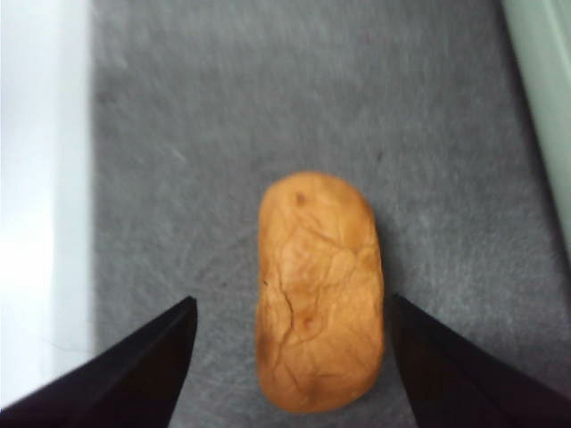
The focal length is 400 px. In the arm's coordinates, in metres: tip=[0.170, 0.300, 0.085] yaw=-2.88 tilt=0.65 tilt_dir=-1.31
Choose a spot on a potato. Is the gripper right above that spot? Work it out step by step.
Potato: pixel (319, 347)
Spot straight below the gripper: (294, 311)
Offset right in the picture: about 0.010 m
Offset up in the picture: about -0.011 m
Picture right, in the arm's axes = (cos(yaw), sin(yaw)) = (cos(-2.88), sin(-2.88)) = (-0.966, -0.259)
Picture up, in the arm's axes = (-sin(yaw), cos(yaw)) = (0.259, -0.966)
Move = offset right * picture right + offset up * picture up = 0.010 * (-0.966, -0.259) + (-0.011) * (0.259, -0.966) = (-0.013, 0.008) m
New position = tip + move = (0.170, 0.300) + (-0.013, 0.008) = (0.157, 0.308) m
Distance to move = sqrt((-0.013)^2 + 0.008^2) = 0.015 m
Lined up (within 0.02 m)? 0.015 < 0.02, so yes
